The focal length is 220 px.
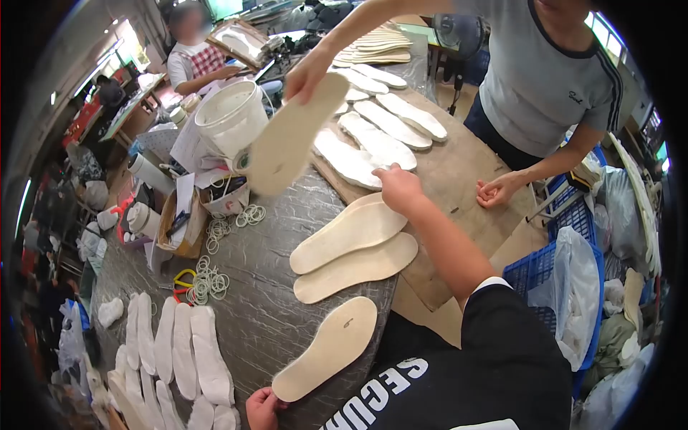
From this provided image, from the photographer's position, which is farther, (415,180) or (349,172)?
(349,172)

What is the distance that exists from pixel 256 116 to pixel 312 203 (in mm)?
305

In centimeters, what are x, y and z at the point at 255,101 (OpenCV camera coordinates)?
(-22.2, -34.7, 49.6)

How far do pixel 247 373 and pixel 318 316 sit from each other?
0.225 metres

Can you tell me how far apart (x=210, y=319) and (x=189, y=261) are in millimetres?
202

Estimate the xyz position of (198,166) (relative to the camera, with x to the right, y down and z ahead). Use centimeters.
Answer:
(-42.4, -19.1, 55.7)

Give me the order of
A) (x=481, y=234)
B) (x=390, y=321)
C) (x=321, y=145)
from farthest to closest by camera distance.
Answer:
1. (x=321, y=145)
2. (x=390, y=321)
3. (x=481, y=234)

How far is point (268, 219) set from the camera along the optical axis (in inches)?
21.51

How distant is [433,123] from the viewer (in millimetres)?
545

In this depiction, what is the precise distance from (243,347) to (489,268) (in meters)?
0.525

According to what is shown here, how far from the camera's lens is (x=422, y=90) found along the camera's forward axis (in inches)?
26.31

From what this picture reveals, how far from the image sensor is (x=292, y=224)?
0.530 meters

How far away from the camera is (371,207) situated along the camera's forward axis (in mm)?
480

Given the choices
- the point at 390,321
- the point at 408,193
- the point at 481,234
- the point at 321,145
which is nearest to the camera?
the point at 408,193

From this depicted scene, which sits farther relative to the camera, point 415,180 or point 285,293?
point 285,293

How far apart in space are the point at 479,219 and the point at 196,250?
2.430 feet

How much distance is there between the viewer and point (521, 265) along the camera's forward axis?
903mm

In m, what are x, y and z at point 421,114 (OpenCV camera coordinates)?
(0.259, -0.352, 0.575)

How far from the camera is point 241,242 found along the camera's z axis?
0.528 m

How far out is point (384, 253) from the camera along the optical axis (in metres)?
0.447

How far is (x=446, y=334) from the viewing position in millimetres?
451

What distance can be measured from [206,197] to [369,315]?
52.6 cm

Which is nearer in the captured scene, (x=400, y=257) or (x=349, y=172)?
(x=400, y=257)
